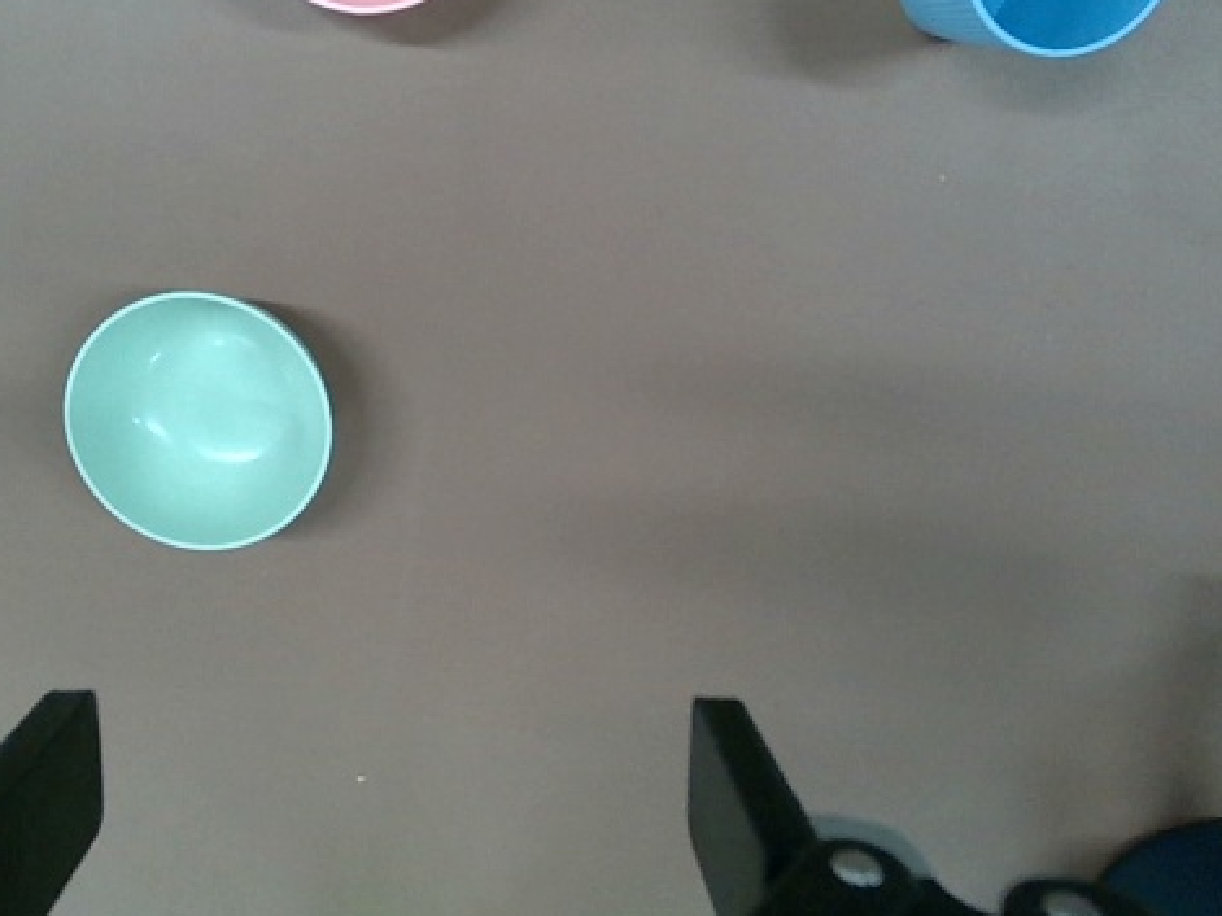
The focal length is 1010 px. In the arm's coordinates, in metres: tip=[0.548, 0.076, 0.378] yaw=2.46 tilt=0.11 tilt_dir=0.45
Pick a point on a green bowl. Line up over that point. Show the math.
Green bowl: pixel (195, 400)
Spot straight below the gripper: (477, 312)
Gap right in the image ≈ -0.154 m
Gap up in the image ≈ -0.048 m
Image right, in the arm's axes = (cos(yaw), sin(yaw)) = (cos(2.46), sin(2.46)) = (-0.777, 0.630)
Image up, in the arm's axes = (-sin(yaw), cos(yaw)) = (-0.630, -0.777)
Move = gap right * image right + gap up * image up = -0.154 * (-0.777, 0.630) + (-0.048) * (-0.630, -0.777) = (0.150, -0.060) m
New position = tip + move = (0.548, 0.076) + (0.150, -0.060) = (0.698, 0.016) m
Length of the move = sqrt(0.150^2 + (-0.060)^2) = 0.162 m
Lined up already (within 0.02 m)? 0.162 >= 0.02, so no
